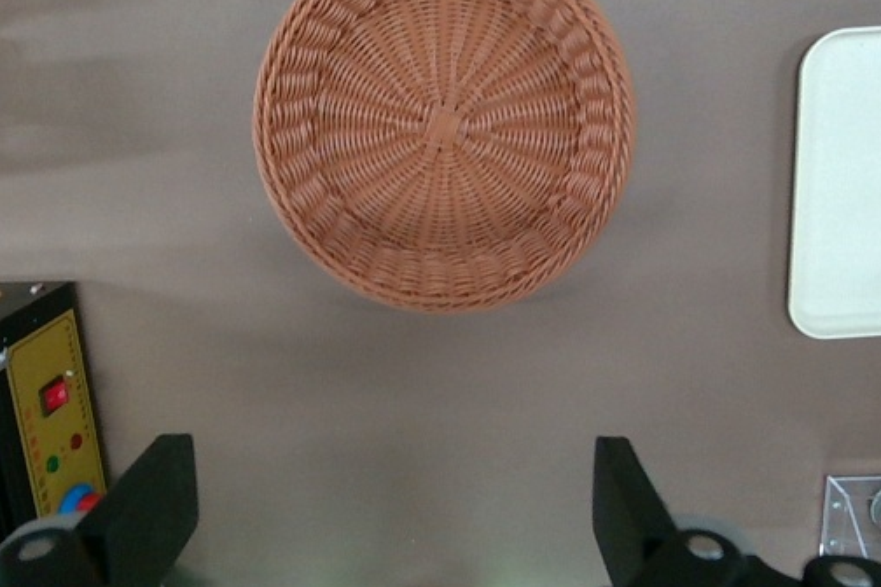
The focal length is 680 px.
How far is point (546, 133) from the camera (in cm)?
56.0
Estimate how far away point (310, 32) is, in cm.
52.2
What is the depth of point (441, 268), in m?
0.58
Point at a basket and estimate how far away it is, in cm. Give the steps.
Position in the image: (443, 128)
Edge pixels: (287, 14), (602, 225)
Size in the image = √((602 - 287)² + (225 - 14)²) = 379 px
Real size ≈ 28.9 cm
Distance = focal length × real size / size in the image = 680 × 28.9 / 379 = 51.9 cm
